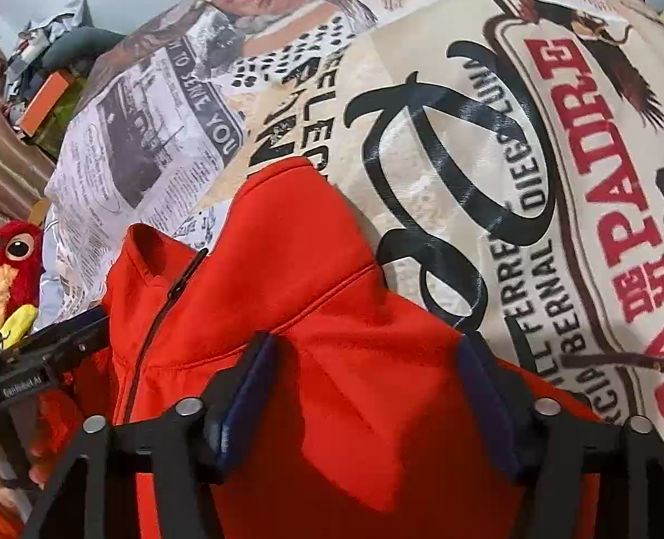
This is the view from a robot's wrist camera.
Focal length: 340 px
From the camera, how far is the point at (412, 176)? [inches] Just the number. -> 6.1
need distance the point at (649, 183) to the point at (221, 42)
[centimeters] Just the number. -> 40.8
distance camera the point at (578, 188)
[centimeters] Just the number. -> 13.0
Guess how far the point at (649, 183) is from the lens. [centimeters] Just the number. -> 11.4
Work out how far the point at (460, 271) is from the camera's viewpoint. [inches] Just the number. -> 5.4
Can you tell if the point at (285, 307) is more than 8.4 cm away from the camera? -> Yes.
